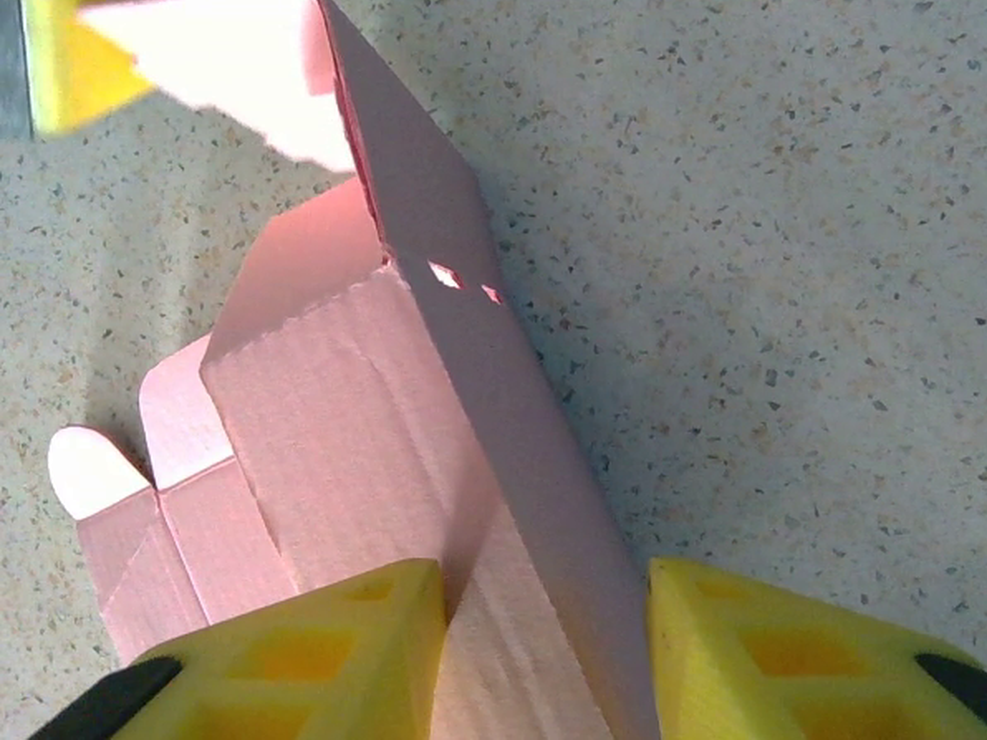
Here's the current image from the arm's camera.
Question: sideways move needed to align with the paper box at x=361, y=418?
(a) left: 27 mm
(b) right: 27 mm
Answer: a

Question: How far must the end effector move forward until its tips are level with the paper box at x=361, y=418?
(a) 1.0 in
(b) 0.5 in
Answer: b

